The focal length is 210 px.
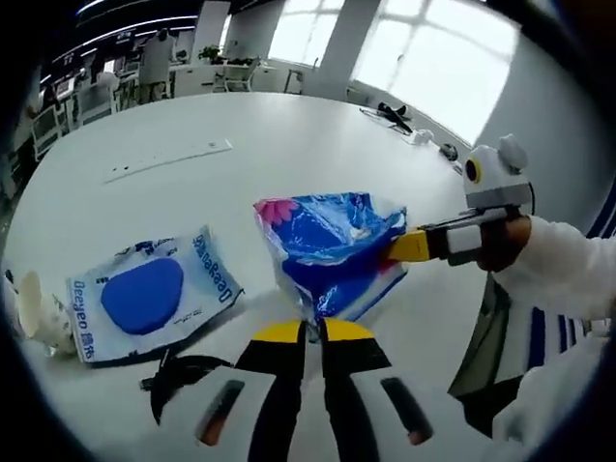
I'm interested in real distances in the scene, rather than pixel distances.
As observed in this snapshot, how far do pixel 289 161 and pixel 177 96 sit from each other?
2932 millimetres

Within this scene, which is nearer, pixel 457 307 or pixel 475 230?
pixel 475 230

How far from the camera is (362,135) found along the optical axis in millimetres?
684

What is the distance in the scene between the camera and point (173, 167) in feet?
0.98

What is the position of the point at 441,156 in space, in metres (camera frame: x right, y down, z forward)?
(0.843, -0.475, 1.027)

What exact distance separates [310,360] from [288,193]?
247 mm

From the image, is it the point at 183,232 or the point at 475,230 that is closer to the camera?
the point at 475,230

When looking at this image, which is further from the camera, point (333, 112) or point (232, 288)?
point (333, 112)

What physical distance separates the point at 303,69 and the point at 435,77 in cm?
215.8

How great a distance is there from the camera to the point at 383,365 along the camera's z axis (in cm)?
6.4

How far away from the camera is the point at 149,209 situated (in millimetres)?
228

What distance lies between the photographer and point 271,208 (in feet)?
0.50

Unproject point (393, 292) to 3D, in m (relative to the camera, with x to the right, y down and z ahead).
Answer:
(0.114, 0.083, 0.248)

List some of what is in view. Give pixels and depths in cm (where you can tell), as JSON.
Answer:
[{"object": "black cable", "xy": [182, 375]}, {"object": "paper cup", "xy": [32, 308]}, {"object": "flat blue-and-white packet", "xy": [151, 294], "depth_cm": 15.2}, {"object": "blue bag", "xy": [332, 248], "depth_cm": 15.3}, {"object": "table", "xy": [269, 154], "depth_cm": 40.1}]

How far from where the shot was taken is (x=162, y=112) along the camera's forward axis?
46.7 cm

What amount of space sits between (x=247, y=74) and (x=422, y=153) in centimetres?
274.9

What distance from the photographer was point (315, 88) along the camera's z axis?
1116mm

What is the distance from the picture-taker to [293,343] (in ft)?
0.28
